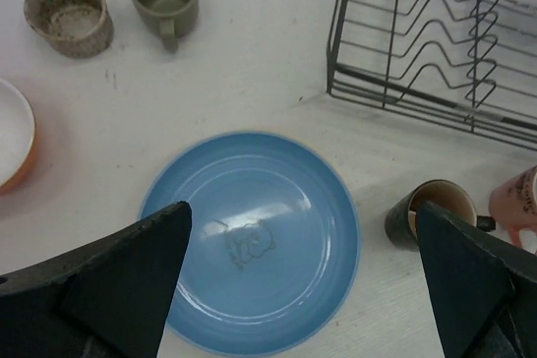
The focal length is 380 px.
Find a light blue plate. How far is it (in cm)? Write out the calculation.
Pixel: (271, 259)
Edges: (229, 133), (281, 350)
Span in the image = √((281 − 229)² + (350 − 133)²) = 223 px
Physical span ≈ 19.9 cm
Distance = focal length × physical span ÷ span in the image = 380 × 19.9 ÷ 223 = 33.9 cm
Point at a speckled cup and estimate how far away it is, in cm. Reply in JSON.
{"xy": [66, 11], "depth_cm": 39.5}
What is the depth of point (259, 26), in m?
0.45
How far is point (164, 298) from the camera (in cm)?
12.5
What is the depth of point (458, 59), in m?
0.49
